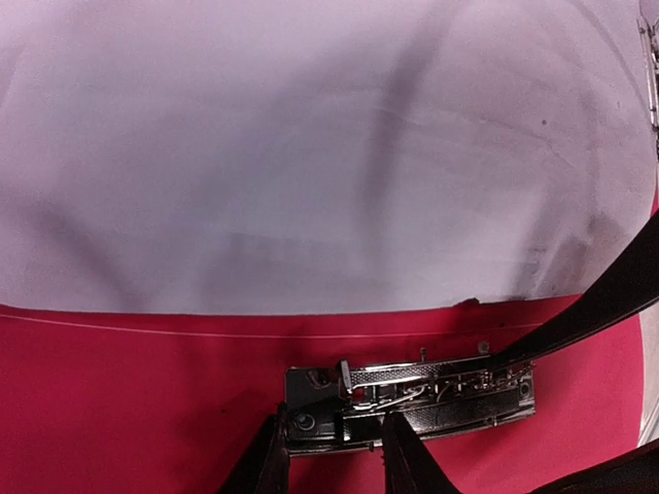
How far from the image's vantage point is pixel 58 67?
9.1cm

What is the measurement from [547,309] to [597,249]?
55 mm

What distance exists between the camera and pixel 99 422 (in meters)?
0.081

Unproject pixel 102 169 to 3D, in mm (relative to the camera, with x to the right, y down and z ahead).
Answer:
(-68, -23, 93)

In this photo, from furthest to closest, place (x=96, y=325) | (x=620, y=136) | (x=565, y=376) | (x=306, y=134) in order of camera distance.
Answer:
(x=620, y=136)
(x=565, y=376)
(x=306, y=134)
(x=96, y=325)

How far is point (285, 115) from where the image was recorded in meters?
0.107

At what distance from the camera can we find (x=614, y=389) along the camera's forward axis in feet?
0.465

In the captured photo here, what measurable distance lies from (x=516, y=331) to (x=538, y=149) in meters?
0.081

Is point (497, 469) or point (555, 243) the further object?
point (555, 243)

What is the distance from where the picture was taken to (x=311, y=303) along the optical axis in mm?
105

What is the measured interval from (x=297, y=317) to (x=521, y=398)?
8.5 centimetres

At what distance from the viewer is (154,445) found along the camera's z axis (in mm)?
84

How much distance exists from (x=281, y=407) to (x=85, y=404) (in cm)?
5.8

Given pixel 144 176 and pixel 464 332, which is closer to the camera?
pixel 144 176

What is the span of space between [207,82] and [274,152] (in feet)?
0.105

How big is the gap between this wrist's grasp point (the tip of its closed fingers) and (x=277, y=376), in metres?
0.022

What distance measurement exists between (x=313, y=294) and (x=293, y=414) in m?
0.035

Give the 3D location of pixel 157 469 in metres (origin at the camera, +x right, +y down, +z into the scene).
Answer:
(-0.049, 0.063, 0.081)

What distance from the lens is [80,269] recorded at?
8.7cm

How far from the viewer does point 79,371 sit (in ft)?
0.272

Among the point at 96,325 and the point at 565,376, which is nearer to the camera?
the point at 96,325

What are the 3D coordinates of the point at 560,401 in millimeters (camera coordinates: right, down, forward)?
(101, 68, 128)

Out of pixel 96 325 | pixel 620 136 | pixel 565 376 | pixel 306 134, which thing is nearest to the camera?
pixel 96 325

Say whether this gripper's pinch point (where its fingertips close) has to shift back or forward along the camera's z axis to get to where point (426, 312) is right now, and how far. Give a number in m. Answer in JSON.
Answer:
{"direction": "forward", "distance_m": 0.021}

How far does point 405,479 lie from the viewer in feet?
0.213

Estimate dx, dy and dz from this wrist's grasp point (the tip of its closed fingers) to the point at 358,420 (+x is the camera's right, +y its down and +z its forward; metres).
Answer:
(0.007, -0.002, 0.001)

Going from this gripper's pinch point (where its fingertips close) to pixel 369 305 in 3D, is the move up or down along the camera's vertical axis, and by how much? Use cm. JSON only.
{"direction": "up", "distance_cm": 3.3}
